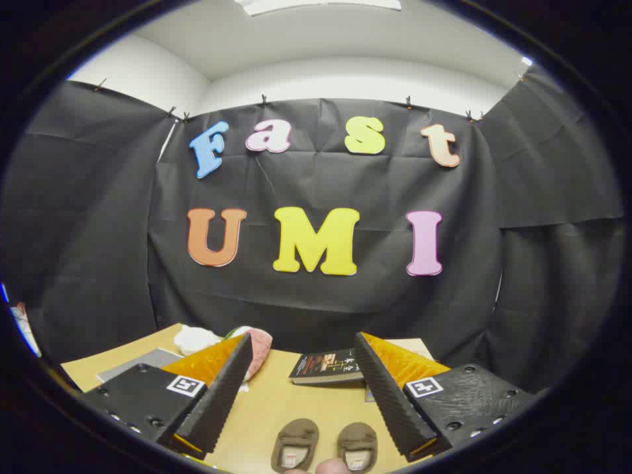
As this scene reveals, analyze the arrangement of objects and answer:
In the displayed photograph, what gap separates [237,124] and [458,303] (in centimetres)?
154.2

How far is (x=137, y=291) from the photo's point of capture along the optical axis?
2.618 feet

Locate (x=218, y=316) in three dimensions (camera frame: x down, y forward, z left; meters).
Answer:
(0.435, 0.866, 0.462)

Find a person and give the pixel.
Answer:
[333,467]

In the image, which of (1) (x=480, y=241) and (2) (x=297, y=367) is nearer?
(2) (x=297, y=367)

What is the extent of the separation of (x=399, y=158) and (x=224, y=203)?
84.5 cm

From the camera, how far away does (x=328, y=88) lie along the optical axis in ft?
3.02

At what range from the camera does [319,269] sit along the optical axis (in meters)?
0.85

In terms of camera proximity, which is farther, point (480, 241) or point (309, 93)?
point (309, 93)

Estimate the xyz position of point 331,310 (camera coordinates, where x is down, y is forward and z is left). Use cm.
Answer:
(34.5, 82.3, -6.4)

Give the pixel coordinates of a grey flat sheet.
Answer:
[159, 357]

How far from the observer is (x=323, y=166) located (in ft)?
2.87

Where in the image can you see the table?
(274, 401)

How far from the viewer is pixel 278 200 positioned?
2.922ft

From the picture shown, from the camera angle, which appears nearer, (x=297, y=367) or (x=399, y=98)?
(x=297, y=367)

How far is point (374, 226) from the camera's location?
839 mm

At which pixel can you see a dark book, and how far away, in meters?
[325, 366], 0.536 meters

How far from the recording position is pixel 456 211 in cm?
79.1

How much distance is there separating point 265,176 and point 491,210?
3.607 ft

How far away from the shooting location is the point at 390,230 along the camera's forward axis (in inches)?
32.71

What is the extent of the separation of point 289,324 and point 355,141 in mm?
977
